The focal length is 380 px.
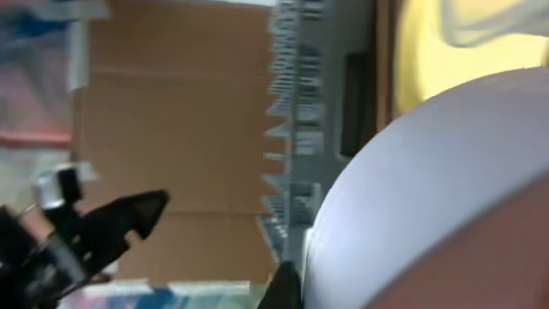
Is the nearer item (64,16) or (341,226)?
(341,226)

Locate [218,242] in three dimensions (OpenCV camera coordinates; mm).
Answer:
(-157, 250, 1078)

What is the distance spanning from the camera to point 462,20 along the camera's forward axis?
0.283m

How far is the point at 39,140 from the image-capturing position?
1.048m

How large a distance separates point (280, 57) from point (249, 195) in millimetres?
404

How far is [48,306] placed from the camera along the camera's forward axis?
0.458 m

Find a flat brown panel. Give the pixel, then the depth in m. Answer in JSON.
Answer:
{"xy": [176, 110], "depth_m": 1.055}

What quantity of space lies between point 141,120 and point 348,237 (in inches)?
41.23

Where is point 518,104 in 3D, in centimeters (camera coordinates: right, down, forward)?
(4.1, -0.8, 6.1)

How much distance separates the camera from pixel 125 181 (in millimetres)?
1043

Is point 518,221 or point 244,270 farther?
point 244,270

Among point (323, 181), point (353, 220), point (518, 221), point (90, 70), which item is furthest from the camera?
point (90, 70)

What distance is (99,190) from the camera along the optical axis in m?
1.037

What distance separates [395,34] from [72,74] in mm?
924

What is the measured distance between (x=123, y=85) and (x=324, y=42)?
712 millimetres

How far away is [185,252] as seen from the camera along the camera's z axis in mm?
1067

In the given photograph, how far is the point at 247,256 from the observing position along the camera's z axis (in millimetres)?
1090

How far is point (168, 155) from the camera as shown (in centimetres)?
105.4
